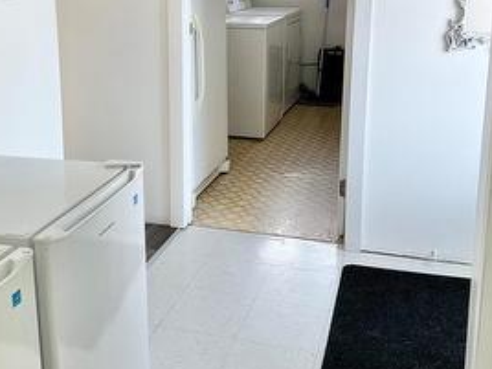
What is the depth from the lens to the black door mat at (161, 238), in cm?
324.4
